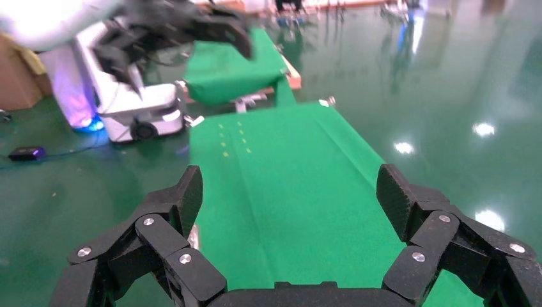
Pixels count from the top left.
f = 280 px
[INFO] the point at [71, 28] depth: 19 in
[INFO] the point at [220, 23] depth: 11 in
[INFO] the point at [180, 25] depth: 11 in
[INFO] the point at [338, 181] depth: 30 in
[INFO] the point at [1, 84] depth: 88 in
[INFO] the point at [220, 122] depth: 42 in
